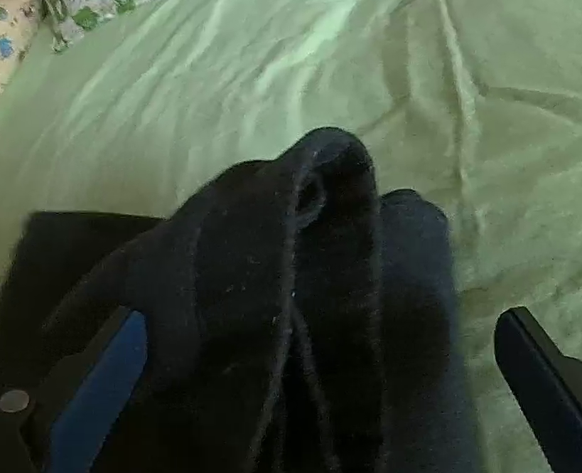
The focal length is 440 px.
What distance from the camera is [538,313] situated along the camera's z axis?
138 millimetres

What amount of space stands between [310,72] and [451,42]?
0.325ft

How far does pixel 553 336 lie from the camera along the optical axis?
0.429ft

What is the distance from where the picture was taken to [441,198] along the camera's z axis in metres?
0.186

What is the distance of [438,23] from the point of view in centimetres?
24.7

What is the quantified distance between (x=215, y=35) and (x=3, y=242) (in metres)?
0.279

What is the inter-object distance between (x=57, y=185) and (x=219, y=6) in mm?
230

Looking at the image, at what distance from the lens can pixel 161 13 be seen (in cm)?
43.1

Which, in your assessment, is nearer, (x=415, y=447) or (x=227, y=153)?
(x=415, y=447)

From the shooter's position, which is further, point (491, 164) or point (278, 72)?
point (278, 72)

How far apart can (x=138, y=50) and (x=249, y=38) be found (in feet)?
0.496

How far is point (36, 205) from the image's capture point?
0.352 meters

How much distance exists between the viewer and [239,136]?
0.904ft

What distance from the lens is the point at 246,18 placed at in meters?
0.354

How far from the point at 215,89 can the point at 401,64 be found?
14.3cm

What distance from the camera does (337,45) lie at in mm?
290

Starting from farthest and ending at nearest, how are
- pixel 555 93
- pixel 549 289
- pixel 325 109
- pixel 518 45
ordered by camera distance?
pixel 325 109 → pixel 518 45 → pixel 555 93 → pixel 549 289

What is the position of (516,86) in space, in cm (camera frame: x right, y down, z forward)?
(11.4, -7.4, 19.1)

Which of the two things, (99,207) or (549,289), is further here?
(99,207)

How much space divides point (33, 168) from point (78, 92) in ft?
0.326

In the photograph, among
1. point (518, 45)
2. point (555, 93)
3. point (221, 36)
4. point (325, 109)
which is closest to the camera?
point (555, 93)

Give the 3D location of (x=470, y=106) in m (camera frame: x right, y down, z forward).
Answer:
(0.091, -0.065, 0.202)

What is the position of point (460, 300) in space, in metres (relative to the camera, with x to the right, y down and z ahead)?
(0.065, 0.026, 0.160)
